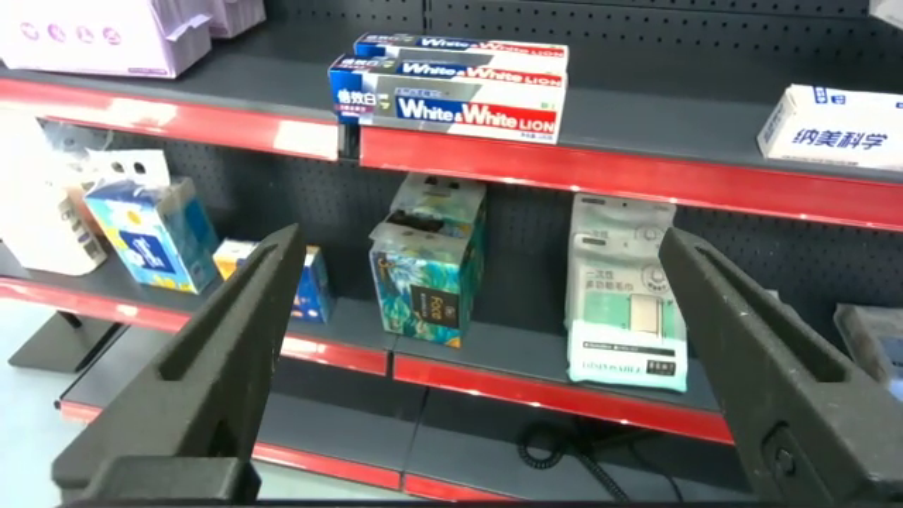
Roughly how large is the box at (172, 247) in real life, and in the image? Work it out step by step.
Physical size ≈ 20.2 cm
Endpoints: (131, 181), (199, 291)
Size in pixels = √((199 - 131)² + (291 - 181)²) = 129 px
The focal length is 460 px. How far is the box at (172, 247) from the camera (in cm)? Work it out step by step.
Distance = focal length · physical size / size in pixels = 460 · 20.2 / 129 = 72.0 cm
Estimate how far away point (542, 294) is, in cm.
83.0
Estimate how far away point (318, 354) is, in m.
0.742
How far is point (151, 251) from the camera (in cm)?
74.8
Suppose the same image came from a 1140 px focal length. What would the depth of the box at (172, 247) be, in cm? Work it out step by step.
Distance = focal length · physical size / size in pixels = 1140 · 20.2 / 129 = 178.5 cm
